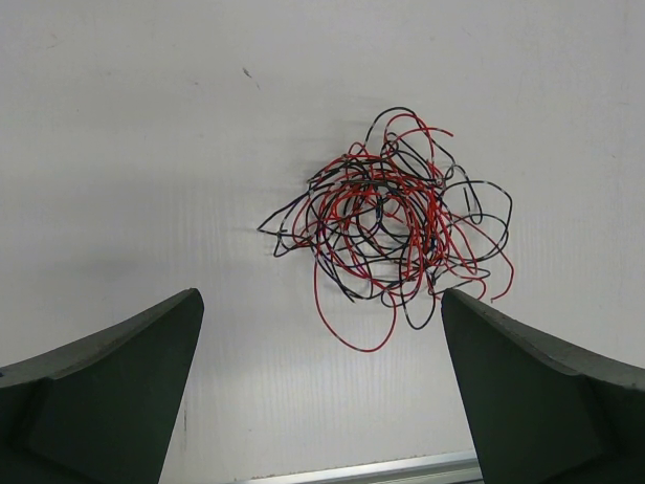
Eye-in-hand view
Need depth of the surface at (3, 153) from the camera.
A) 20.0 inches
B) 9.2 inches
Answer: B) 9.2 inches
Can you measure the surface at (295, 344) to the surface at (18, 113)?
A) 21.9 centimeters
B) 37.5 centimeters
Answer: A) 21.9 centimeters
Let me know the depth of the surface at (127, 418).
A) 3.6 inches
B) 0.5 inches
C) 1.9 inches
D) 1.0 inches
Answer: A) 3.6 inches
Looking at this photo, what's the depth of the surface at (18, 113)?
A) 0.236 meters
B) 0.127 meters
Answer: A) 0.236 meters
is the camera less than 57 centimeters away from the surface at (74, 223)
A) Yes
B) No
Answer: A) Yes
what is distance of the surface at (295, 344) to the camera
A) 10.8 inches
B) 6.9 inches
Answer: A) 10.8 inches
